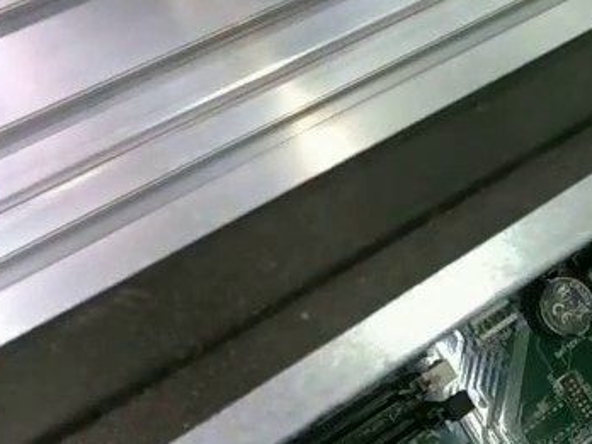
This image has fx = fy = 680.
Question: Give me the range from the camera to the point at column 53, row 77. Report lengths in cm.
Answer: 23.7 cm.

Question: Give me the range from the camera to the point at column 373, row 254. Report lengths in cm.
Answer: 6.1 cm.

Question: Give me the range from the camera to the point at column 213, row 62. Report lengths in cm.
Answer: 24.7 cm.

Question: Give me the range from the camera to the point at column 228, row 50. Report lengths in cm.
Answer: 24.9 cm.

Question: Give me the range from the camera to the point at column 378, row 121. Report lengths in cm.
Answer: 24.4 cm.

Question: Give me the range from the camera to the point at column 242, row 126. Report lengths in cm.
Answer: 24.0 cm.

